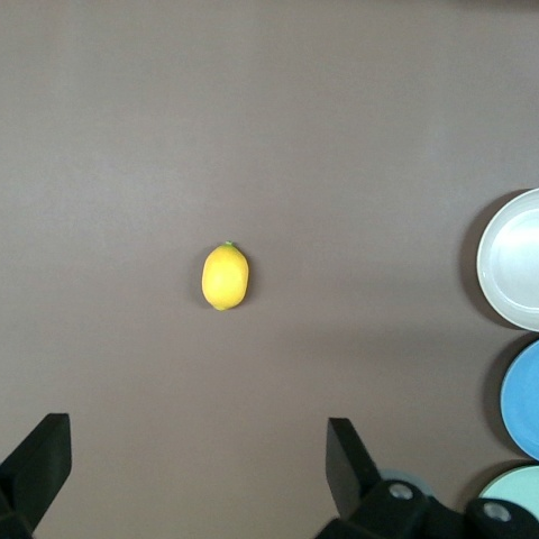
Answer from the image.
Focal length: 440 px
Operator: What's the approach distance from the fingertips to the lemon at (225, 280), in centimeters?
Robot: approx. 41.4 centimeters
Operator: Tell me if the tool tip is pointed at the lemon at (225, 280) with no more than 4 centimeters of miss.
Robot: yep
